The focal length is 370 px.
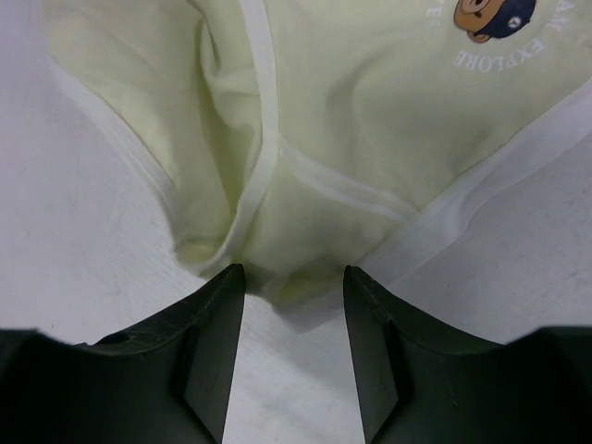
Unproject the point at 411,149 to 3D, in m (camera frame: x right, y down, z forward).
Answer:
(0.043, -0.026, 0.135)

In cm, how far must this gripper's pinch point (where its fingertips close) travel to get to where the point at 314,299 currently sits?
2.5

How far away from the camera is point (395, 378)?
0.07m

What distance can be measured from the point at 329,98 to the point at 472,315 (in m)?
0.10

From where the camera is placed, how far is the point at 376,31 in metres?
0.12

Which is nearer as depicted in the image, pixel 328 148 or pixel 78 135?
pixel 328 148

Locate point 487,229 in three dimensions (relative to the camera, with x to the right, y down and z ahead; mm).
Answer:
(71, 3, 132)

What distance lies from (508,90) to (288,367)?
15.5 centimetres

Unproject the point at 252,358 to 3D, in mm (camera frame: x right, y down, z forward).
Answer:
(-22, 73, 192)

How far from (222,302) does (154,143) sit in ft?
0.26

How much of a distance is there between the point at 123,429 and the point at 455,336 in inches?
2.45

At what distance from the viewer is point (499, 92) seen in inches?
4.65

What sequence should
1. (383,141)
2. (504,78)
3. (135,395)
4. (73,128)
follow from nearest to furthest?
(135,395) → (504,78) → (383,141) → (73,128)

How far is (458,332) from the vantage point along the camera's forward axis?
7.8 cm

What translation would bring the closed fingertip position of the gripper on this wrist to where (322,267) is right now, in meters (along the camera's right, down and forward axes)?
(0.015, 0.002, 0.008)

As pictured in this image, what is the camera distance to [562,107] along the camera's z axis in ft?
0.37

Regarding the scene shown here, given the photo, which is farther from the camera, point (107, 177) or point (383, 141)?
point (107, 177)

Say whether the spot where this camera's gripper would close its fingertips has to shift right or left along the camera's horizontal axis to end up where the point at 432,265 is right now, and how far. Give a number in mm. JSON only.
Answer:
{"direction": "right", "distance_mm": 57}

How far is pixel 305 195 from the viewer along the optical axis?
14.7 cm

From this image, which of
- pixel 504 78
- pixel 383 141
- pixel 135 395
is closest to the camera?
pixel 135 395

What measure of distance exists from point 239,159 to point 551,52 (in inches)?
4.45

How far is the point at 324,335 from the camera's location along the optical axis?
172mm

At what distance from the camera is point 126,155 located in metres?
0.16

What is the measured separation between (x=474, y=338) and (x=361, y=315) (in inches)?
1.40

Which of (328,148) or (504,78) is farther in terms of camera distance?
(328,148)

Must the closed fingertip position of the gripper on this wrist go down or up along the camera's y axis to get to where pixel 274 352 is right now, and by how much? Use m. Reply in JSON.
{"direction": "down", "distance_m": 0.049}

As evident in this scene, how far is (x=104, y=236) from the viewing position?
0.640 feet
